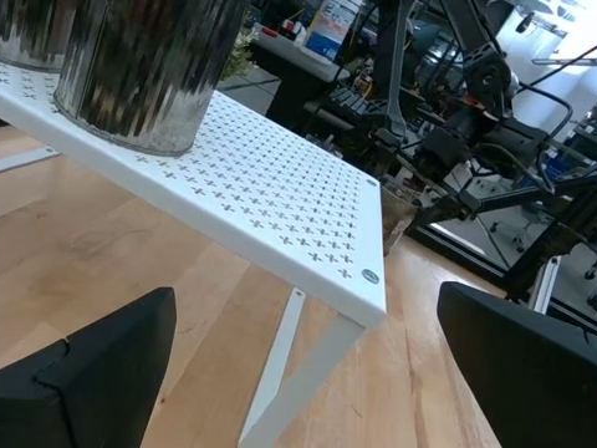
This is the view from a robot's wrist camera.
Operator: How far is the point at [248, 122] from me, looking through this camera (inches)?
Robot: About 13.3 in.
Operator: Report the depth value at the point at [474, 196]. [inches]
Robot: About 23.8 in.
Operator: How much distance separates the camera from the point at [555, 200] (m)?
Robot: About 0.714 m.
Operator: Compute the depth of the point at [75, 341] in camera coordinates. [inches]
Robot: About 2.8 in.
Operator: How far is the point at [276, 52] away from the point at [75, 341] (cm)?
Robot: About 111.3 cm.
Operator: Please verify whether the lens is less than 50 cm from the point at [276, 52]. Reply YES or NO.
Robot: NO.
